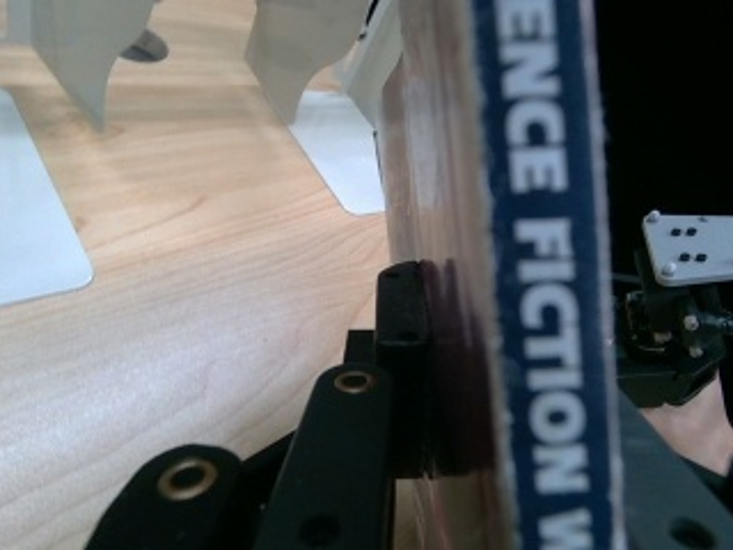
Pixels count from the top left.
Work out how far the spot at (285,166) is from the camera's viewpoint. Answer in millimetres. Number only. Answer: 344
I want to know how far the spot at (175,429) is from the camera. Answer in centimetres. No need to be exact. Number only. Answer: 21
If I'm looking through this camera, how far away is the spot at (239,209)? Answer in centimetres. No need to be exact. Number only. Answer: 30
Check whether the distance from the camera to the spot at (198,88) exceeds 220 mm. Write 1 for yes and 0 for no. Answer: 1
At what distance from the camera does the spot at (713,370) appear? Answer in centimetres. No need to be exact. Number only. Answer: 25
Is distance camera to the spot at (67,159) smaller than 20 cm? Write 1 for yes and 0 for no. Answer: 0
